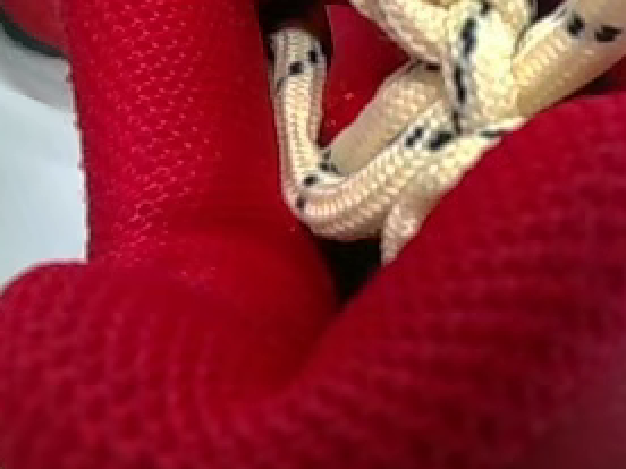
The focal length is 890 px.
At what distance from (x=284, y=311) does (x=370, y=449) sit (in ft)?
0.04

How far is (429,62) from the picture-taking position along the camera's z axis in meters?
0.07

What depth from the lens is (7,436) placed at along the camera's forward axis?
59 millimetres

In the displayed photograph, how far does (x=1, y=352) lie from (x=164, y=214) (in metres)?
0.01

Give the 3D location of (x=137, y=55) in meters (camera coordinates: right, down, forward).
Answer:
(-0.013, -0.013, 0.066)

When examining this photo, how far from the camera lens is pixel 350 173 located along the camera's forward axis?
6.6 cm

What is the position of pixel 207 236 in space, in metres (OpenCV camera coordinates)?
(-0.007, 0.000, 0.063)

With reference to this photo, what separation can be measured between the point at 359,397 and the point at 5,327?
2.4cm

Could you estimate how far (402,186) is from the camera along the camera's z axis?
62 mm

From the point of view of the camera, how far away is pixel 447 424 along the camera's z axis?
0.177 ft

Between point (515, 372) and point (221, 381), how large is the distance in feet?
0.06

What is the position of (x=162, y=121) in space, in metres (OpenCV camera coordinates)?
(-0.011, -0.008, 0.065)

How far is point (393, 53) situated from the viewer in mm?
69

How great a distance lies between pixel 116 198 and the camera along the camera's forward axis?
6.5cm

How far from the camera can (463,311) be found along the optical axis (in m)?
0.06

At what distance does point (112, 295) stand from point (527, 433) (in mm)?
29

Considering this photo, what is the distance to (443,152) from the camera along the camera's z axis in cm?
6.1
